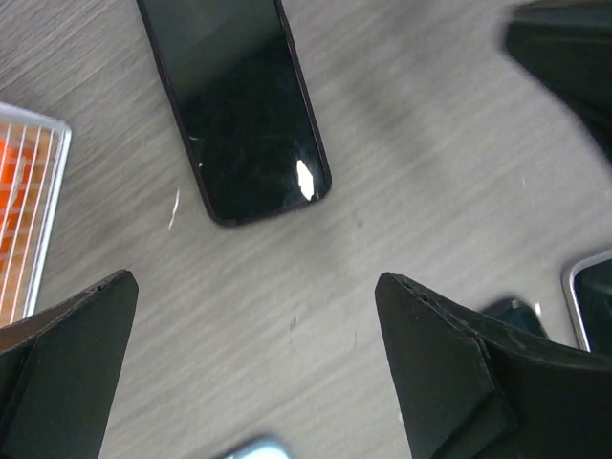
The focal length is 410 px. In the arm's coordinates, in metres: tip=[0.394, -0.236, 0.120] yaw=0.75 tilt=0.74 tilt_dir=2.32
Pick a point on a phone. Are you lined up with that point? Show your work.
Phone: pixel (221, 40)
Going straight down, the gripper lands at: (263, 238)
Offset right in the image ≈ -0.023 m
Offset up in the image ≈ 0.113 m
Image right, in the arm's axes = (cos(yaw), sin(yaw)) = (cos(0.75), sin(0.75)) = (0.732, 0.682)
Image up, in the arm's axes = (-sin(yaw), cos(yaw)) = (-0.682, 0.732)
Move = offset right · image right + offset up · image up = -0.023 · (0.732, 0.682) + 0.113 · (-0.682, 0.732) = (-0.094, 0.067) m
New position = tip + move = (0.394, -0.236) + (-0.094, 0.067) = (0.300, -0.169) m
Distance to move = √((-0.094)² + 0.067²) = 0.115 m
Lined up (within 0.02 m)? 0.115 ≥ 0.02, so no
